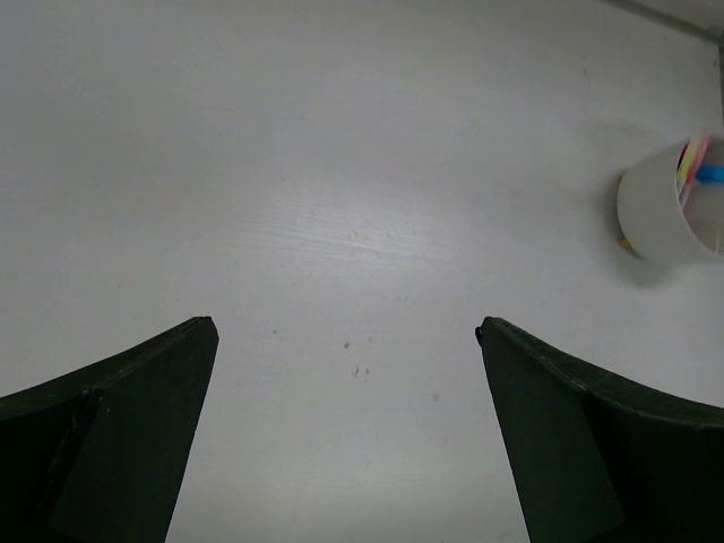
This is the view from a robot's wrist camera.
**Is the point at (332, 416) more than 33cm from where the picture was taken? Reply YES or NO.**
YES

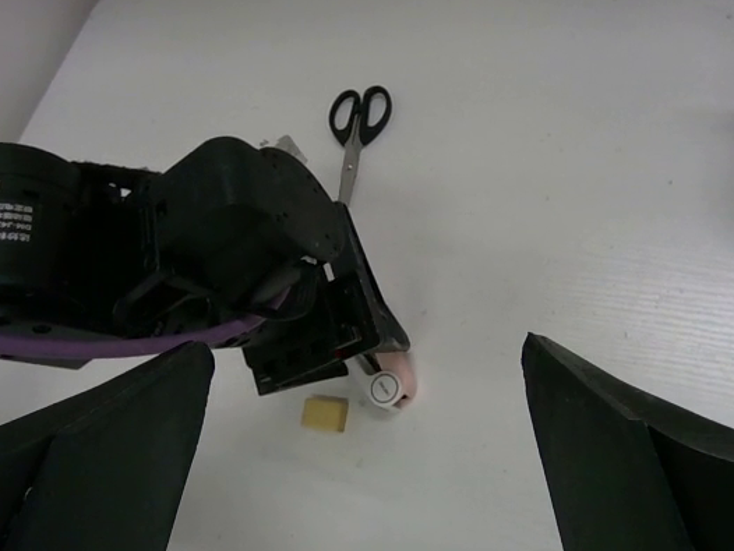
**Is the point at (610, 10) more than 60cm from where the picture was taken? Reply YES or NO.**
NO

